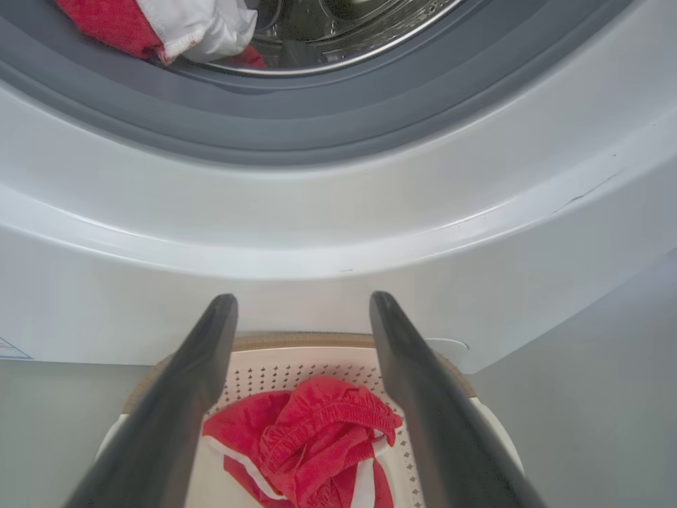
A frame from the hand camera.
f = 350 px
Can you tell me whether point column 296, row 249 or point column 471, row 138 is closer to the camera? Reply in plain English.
point column 471, row 138

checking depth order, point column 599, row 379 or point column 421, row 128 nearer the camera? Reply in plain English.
Point column 421, row 128, by the look of it.

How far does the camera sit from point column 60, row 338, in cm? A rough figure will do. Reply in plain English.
About 29 cm.

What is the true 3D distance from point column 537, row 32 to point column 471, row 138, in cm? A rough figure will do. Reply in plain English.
I get 5 cm.

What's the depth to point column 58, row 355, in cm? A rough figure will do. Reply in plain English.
Maybe 33 cm.

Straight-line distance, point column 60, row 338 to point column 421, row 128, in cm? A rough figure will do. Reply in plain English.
About 36 cm.

